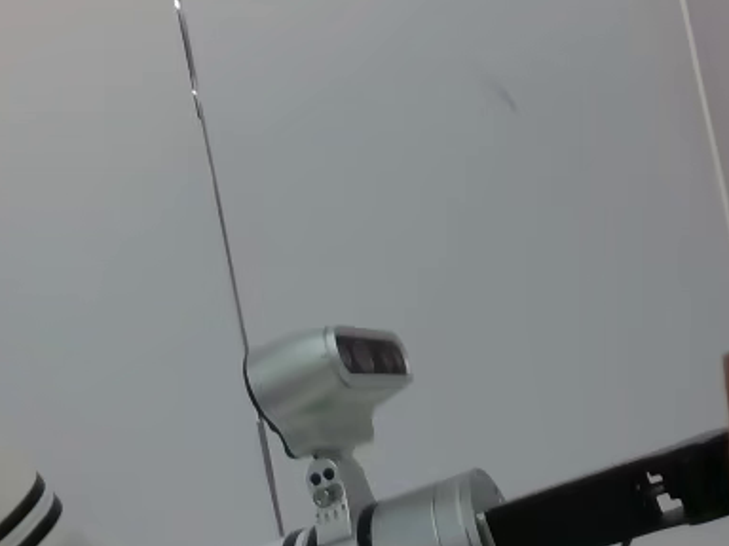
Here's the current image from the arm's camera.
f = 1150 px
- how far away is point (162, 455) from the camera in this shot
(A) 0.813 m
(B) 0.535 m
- A
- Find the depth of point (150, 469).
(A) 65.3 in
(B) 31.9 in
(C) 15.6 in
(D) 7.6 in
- B
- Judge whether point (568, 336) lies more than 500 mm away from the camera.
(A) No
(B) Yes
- B
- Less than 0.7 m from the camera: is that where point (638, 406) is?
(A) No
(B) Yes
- A
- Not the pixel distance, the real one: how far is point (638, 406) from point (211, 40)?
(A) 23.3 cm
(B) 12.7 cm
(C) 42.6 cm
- C
